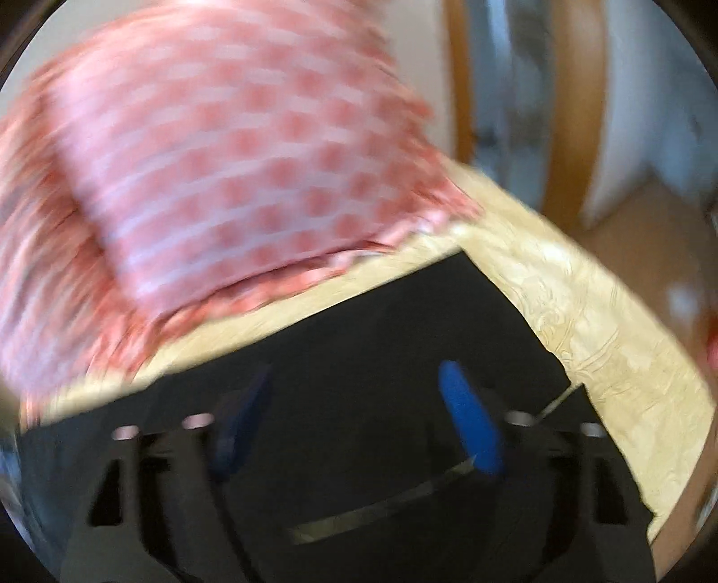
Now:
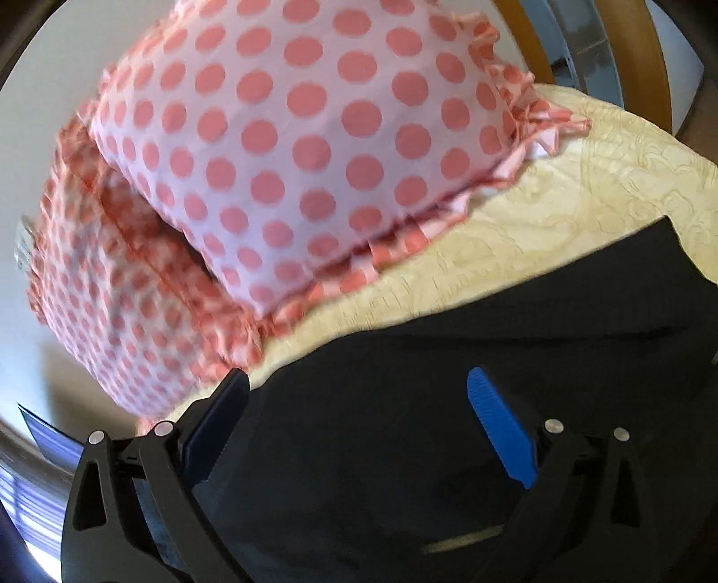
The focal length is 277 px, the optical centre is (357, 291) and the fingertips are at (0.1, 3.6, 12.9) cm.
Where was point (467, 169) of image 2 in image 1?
[356, 232]
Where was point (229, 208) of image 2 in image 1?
[151, 219]
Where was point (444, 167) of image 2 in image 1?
[338, 227]
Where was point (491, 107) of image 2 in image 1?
[395, 184]
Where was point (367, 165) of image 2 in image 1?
[276, 212]
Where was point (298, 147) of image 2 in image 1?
[225, 183]
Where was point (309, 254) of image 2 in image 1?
[209, 275]
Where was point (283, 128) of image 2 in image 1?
[218, 163]
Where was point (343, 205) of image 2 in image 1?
[248, 241]
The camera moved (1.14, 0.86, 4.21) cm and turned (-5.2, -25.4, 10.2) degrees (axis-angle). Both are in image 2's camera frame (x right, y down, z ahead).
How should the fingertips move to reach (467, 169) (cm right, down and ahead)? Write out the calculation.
Same point in image 1: (356, 232)
Lens distortion: too large to triangulate
Depth by eye: about 20.0 cm
Right of the camera: about 9.1 cm
Down from the camera: about -10.1 cm
Offset = (right, down, depth) - fingertips = (9.1, -10.1, 20.0) - (0.1, 3.6, 12.9) = (9.0, -13.7, 7.1) cm
Between the fingers? no
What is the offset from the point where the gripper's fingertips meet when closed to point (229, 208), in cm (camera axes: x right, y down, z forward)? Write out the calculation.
Same point in image 1: (151, 219)
Lens distortion: too large to triangulate
Depth by eye: about 20.7 cm
Right of the camera: about -10.8 cm
Down from the camera: about -7.0 cm
Offset = (right, down, depth) - fingertips = (-10.8, -7.0, 20.7) - (0.1, 3.6, 12.9) = (-10.9, -10.6, 7.8) cm
Between the fingers? no
